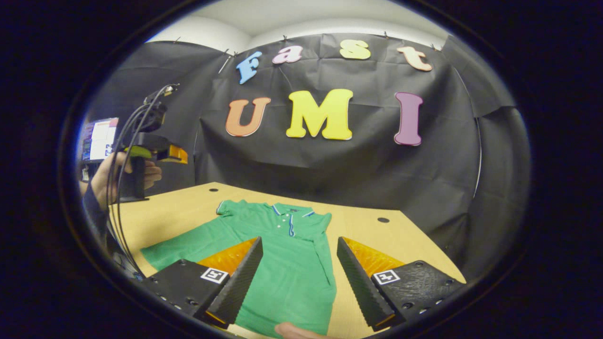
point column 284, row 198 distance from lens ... 0.74 meters.
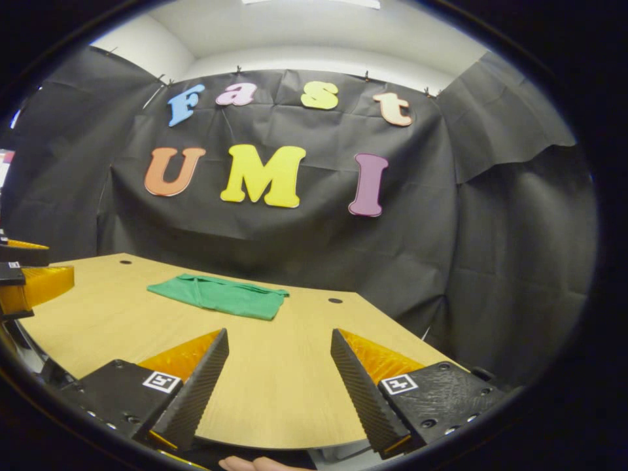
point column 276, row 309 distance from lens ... 0.54 meters.
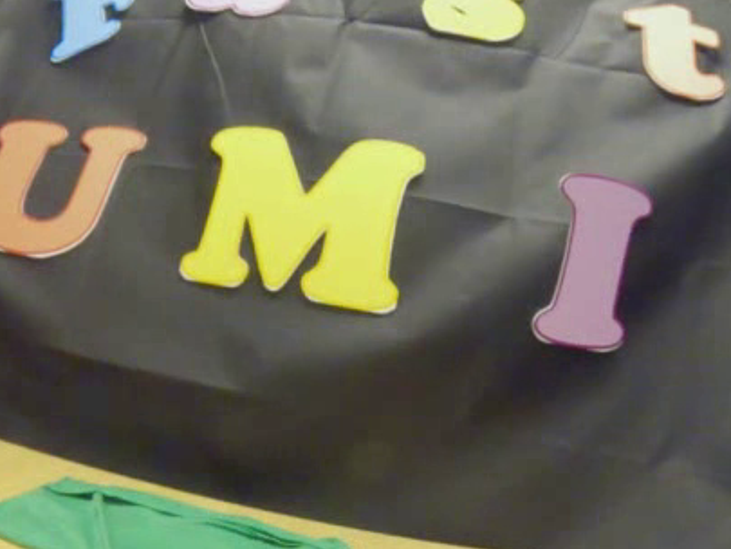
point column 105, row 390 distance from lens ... 0.83 meters.
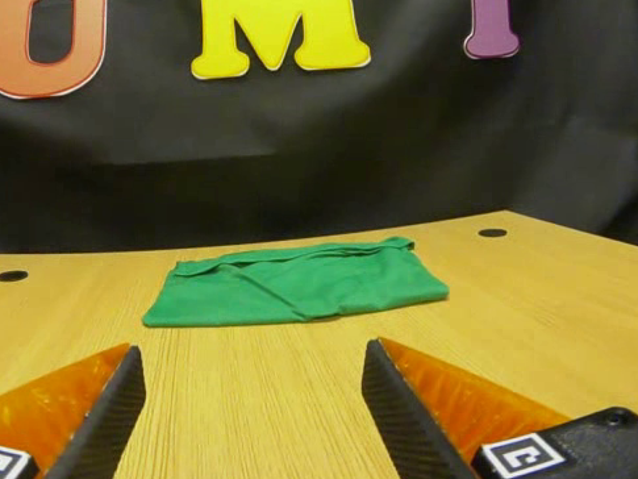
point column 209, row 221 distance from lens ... 0.70 meters.
